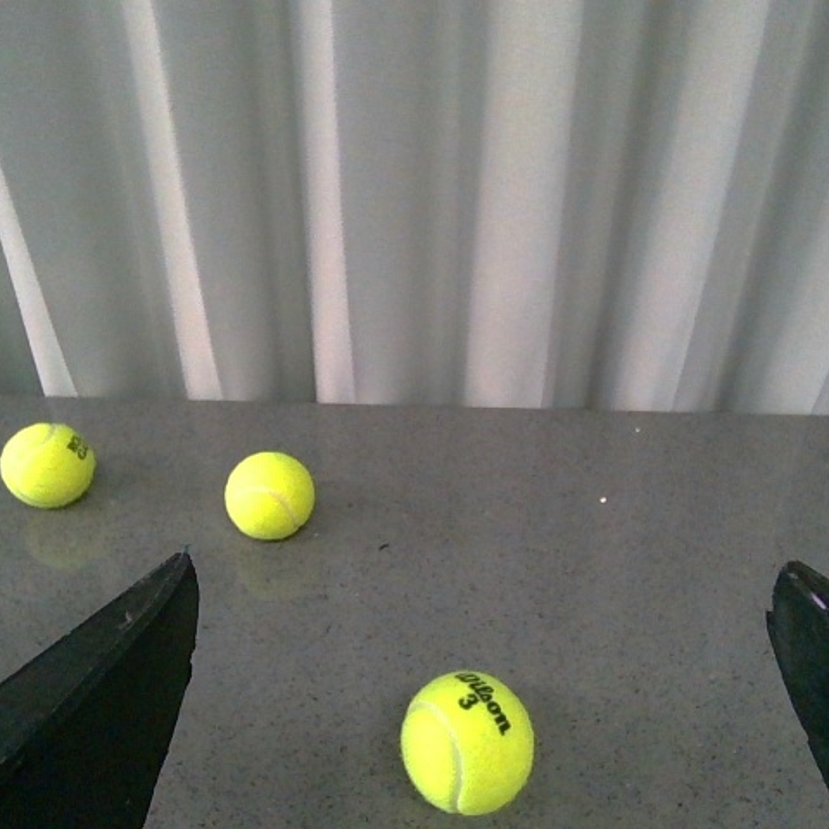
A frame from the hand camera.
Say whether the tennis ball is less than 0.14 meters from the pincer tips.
no
